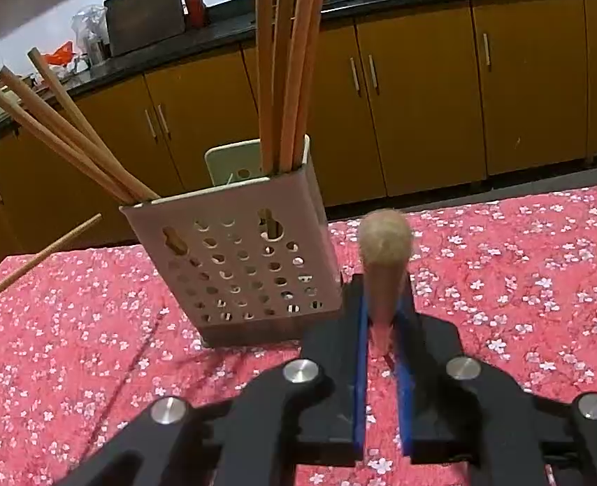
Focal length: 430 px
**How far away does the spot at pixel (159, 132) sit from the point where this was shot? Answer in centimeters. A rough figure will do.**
approx. 150 cm

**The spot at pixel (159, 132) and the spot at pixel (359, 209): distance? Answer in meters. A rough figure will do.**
approx. 0.81 m

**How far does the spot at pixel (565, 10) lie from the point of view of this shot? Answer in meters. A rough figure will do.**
approx. 1.05 m

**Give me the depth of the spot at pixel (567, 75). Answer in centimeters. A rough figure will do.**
approx. 118 cm

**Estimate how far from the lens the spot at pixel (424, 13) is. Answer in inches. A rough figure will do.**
approx. 45 in

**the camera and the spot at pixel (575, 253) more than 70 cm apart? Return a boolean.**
false

